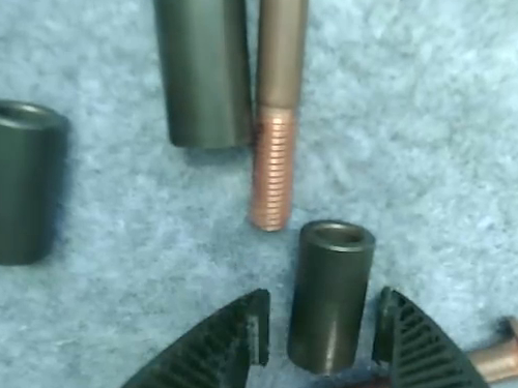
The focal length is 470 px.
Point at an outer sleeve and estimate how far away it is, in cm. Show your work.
Location: (15, 182)
Opposite edges: (12, 264), (22, 103)
Apparent size = √((22 - 12)² + (264 - 103)²) = 161 px
Real size ≈ 3.6 cm
Depth = focal length · real size / apparent size = 470 · 3.6 / 161 = 10.5 cm
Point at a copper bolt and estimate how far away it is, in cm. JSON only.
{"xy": [498, 361], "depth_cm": 11.8}
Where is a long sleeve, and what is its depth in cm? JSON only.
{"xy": [202, 52], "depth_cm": 8.7}
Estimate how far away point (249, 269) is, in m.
0.121
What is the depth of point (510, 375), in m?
0.118
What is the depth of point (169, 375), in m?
0.088
